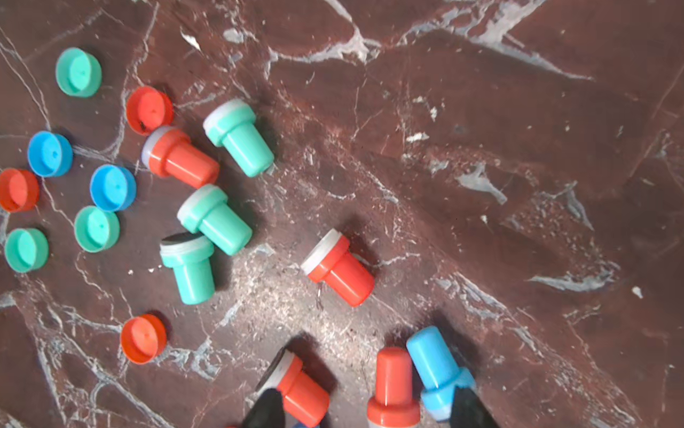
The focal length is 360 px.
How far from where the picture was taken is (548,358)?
0.568ft

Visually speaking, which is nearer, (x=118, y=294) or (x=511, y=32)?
(x=511, y=32)

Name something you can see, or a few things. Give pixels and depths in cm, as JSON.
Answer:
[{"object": "blue stamp", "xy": [436, 367], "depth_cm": 17.0}, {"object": "red stamp", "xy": [393, 394], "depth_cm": 17.5}, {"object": "loose caps", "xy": [78, 71], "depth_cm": 23.6}]

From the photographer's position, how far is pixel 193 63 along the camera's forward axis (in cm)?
21.7

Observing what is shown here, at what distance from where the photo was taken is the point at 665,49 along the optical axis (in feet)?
0.496

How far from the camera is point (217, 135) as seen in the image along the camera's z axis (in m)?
0.189

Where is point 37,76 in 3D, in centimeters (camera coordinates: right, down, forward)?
(-20.0, -8.5, 24.9)

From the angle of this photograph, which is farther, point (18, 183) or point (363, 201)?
point (18, 183)

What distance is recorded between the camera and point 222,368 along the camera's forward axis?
223 millimetres

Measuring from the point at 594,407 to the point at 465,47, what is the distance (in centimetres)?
17.6

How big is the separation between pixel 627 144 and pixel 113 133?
0.287 meters

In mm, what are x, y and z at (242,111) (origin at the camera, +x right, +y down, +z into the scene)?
(-51, -49, 189)

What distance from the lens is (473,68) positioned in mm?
174

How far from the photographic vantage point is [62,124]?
246mm

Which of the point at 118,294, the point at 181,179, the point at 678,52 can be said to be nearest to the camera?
the point at 678,52

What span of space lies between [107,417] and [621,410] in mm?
298

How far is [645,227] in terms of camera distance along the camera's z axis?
15.8cm

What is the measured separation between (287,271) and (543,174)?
0.143 metres
